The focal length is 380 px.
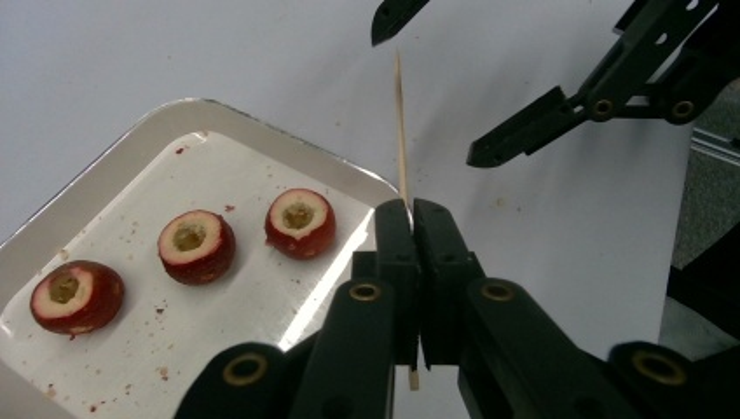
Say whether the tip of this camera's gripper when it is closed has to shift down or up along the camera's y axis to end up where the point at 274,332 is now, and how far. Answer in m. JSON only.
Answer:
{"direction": "down", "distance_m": 0.044}

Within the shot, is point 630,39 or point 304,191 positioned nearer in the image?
point 630,39

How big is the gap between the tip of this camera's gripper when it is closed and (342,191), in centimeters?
8.2

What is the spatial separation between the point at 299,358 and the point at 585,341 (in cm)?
14.8

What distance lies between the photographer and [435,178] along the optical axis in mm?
201

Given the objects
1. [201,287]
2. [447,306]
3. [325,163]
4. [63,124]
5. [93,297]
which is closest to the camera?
[447,306]

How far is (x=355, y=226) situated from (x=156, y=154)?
0.112 meters

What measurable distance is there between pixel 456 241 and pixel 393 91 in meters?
0.169

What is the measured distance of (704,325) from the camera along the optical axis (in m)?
0.294

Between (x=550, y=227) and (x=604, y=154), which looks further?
(x=604, y=154)

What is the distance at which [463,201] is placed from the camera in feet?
0.639

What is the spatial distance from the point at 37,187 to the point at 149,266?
0.266ft

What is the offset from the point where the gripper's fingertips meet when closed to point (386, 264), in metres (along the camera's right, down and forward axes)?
(-0.006, 0.004, -0.037)

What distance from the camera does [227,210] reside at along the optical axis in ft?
0.604

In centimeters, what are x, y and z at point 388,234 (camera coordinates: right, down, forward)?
(0.4, 0.6, 8.7)

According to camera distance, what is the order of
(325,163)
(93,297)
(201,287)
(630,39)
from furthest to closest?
1. (325,163)
2. (201,287)
3. (93,297)
4. (630,39)

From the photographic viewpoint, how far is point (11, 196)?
0.617 ft

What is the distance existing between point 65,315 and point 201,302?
4.7 cm

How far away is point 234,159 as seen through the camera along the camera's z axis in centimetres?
19.9

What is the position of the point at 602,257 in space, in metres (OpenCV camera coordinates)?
(0.112, 0.023, 0.181)

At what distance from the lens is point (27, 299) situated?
6.36 inches

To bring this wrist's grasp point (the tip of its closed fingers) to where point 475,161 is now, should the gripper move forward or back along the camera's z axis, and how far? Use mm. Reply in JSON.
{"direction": "forward", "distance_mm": 32}

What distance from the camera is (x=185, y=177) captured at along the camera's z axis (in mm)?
193

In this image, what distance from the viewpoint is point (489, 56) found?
0.248m

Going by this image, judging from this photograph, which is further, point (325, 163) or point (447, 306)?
point (325, 163)

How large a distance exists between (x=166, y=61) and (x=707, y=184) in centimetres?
93.7

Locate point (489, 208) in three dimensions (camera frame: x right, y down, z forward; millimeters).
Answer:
(61, -1, 193)
